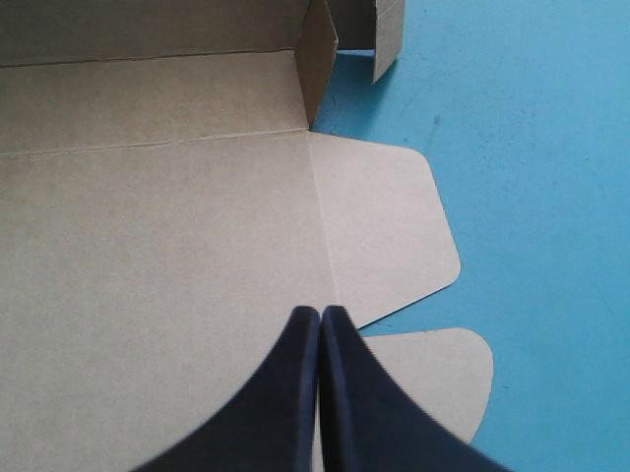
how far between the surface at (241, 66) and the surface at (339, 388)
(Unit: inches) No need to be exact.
16 in
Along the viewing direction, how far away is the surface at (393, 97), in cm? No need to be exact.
45 cm
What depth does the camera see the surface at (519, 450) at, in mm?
311 mm
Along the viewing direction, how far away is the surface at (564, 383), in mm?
333 mm
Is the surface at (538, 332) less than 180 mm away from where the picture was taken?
no
